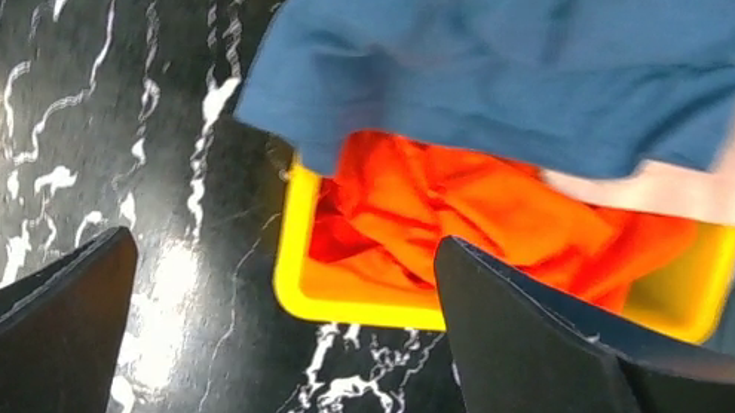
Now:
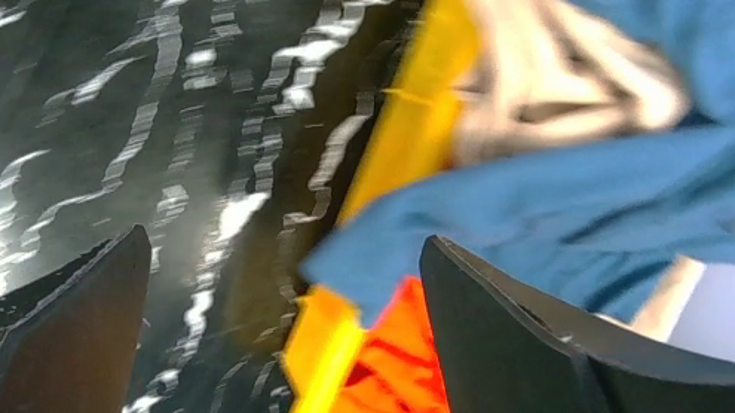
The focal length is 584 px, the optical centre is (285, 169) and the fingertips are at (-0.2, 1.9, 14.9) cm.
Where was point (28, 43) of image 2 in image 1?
out of view
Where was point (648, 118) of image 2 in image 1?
out of view
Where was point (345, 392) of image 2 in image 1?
[345, 265]
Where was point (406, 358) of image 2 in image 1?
[399, 220]
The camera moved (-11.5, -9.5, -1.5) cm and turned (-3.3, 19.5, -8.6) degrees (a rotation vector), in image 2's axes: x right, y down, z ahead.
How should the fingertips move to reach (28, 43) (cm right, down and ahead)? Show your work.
In image 1: out of view, so can't triangulate
Depth by eye ≈ 25.3 cm
Right of the camera = (x − centre x) × depth / focal length = (28 − 285) × 25.3 / 584 = -11.1 cm
Down from the camera = (y − centre y) × depth / focal length = (43 − 169) × 25.3 / 584 = -5.5 cm
From the fingertips = (right, down, depth) − fingertips = (-11.1, -5.5, 25.3) − (-0.2, 1.9, 14.9) = (-10.9, -7.4, 10.4) cm
Between the fingers? no
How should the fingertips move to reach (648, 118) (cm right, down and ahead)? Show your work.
In image 1: out of view, so can't triangulate
Depth by eye ≈ 22.2 cm
Right of the camera ≈ 14.0 cm
Down from the camera ≈ -2.0 cm
From the fingertips = (right, down, depth) − fingertips = (14.0, -2.0, 22.2) − (-0.2, 1.9, 14.9) = (14.2, -3.9, 7.3) cm
Between the fingers? no
